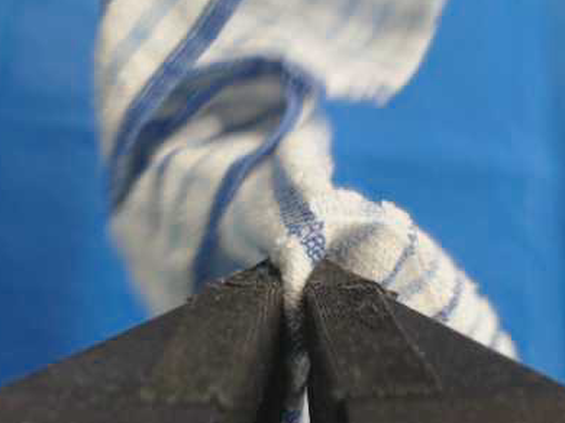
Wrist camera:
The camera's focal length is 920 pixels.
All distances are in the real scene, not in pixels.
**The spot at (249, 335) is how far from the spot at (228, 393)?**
The actual distance between the spot at (228, 393) and the spot at (249, 335) is close to 1.7 cm.

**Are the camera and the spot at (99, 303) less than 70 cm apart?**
yes

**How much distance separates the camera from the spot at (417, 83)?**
The camera sees the spot at (417, 83) at a depth of 46.0 cm.

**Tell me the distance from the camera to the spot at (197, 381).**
Seen from the camera, the spot at (197, 381) lies at a depth of 9.9 cm.

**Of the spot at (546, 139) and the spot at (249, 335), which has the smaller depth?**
Of the spot at (546, 139) and the spot at (249, 335), nearest the camera position is the spot at (249, 335).

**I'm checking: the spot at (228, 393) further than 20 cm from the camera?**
no

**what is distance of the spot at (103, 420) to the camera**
In this image, the depth of the spot at (103, 420) is roughly 9.0 cm.

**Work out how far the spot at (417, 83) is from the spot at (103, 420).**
The distance from the spot at (417, 83) to the spot at (103, 420) is 38.9 cm.

